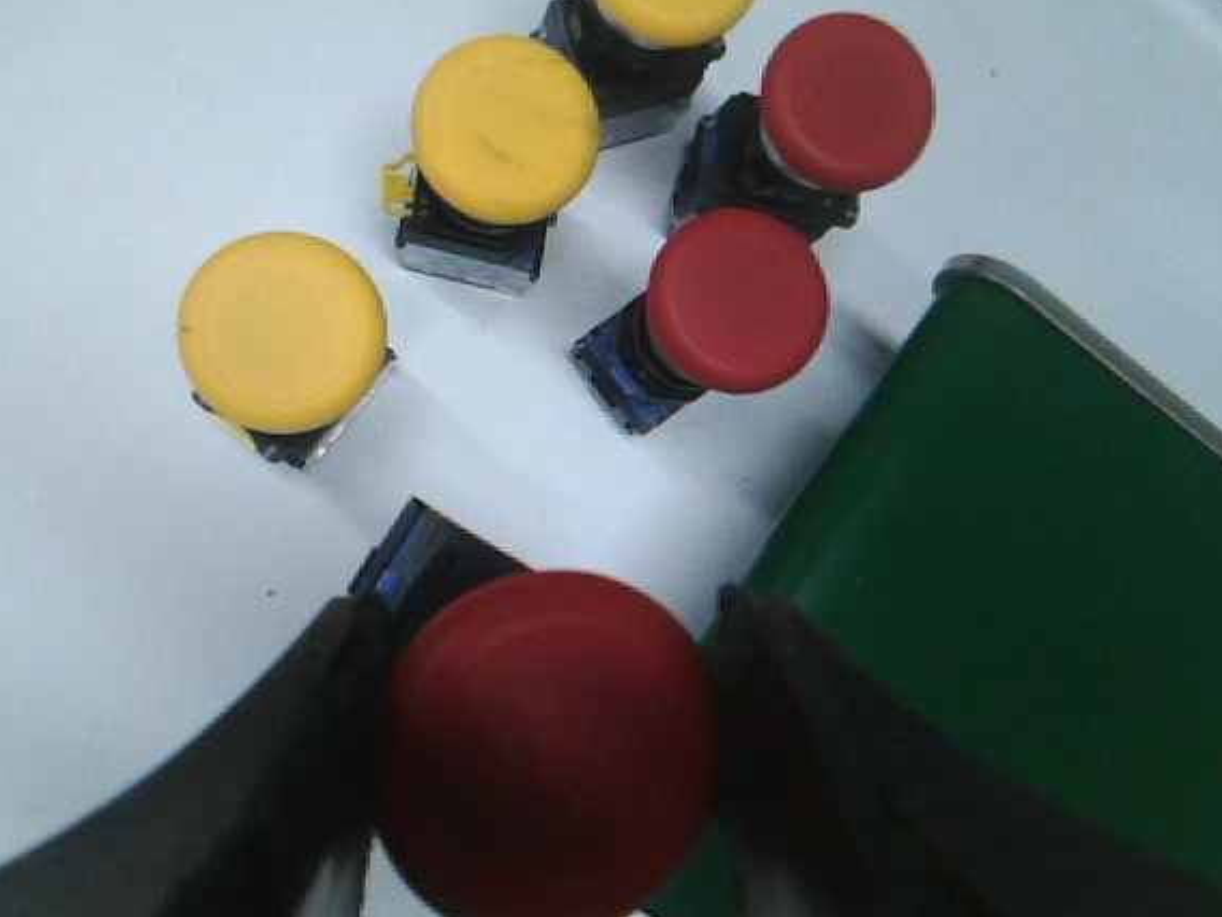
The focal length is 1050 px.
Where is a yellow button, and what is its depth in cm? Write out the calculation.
Location: (506, 117)
Edges: (414, 130), (599, 130)
Apparent size = 599 − 414 = 185 px
Physical size ≈ 3.7 cm
Distance = focal length × physical size / apparent size = 1050 × 3.7 / 185 = 21.0 cm
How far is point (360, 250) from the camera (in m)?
0.278
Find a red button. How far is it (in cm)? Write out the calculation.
Location: (844, 85)
Edges: (847, 13), (847, 190)
Apparent size = 190 − 13 = 177 px
Physical size ≈ 3.7 cm
Distance = focal length × physical size / apparent size = 1050 × 3.7 / 177 = 21.9 cm
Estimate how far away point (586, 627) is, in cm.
11.3
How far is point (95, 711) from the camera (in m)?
0.256
